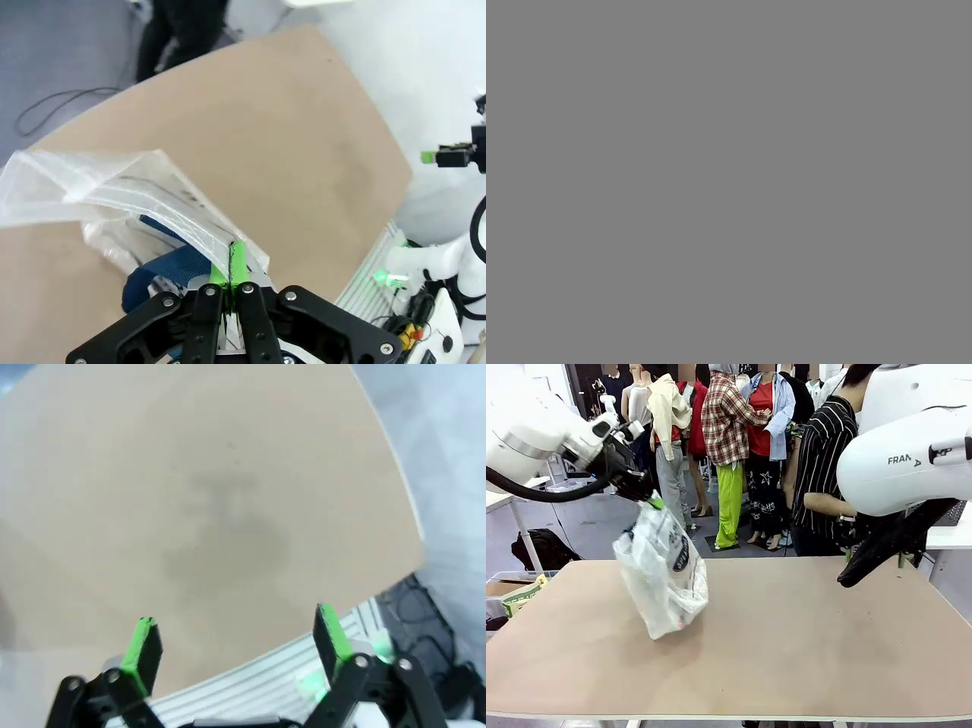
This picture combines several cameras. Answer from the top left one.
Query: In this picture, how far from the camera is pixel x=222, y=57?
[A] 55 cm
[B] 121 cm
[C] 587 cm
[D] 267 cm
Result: A
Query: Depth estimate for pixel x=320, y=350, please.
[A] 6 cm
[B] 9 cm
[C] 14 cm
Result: B
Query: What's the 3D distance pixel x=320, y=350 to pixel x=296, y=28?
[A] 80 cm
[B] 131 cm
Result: A
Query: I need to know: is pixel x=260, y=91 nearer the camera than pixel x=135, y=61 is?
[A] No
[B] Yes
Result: B
